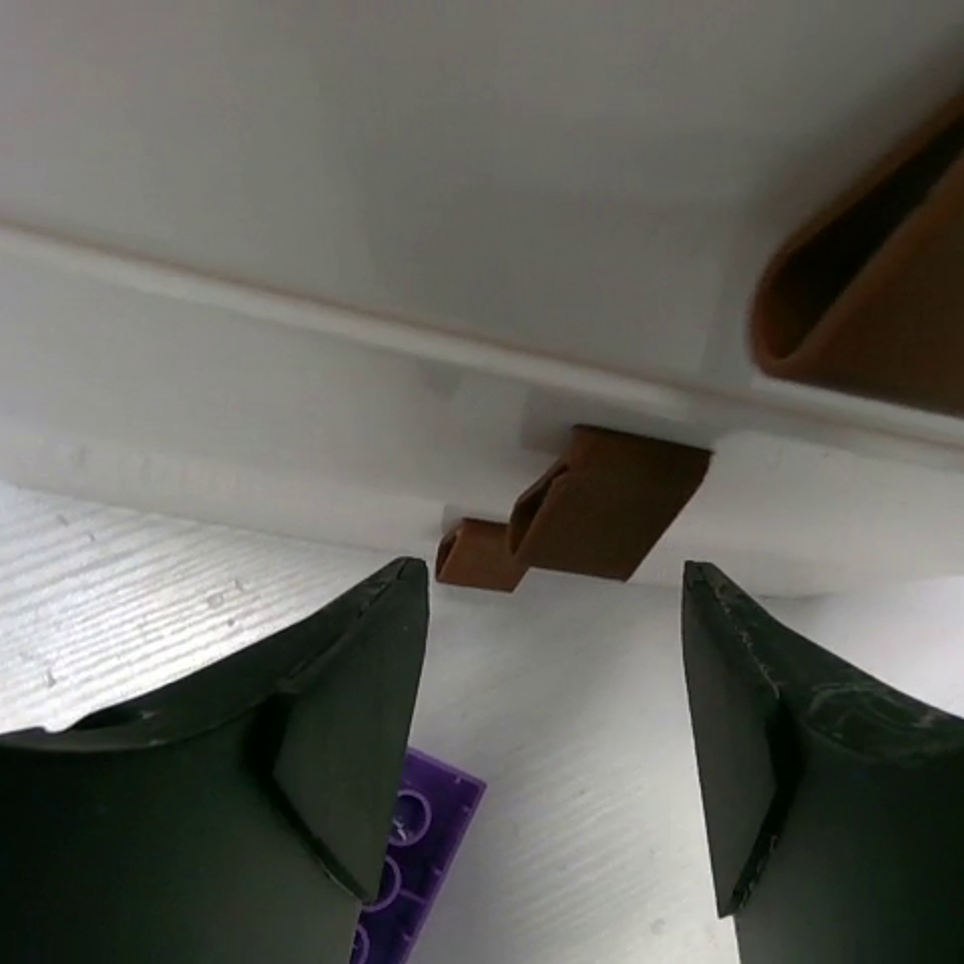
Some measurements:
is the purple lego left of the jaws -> Yes.
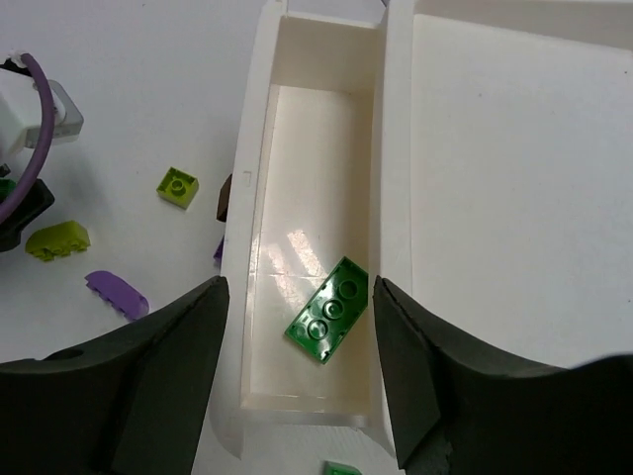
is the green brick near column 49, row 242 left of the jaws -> Yes.
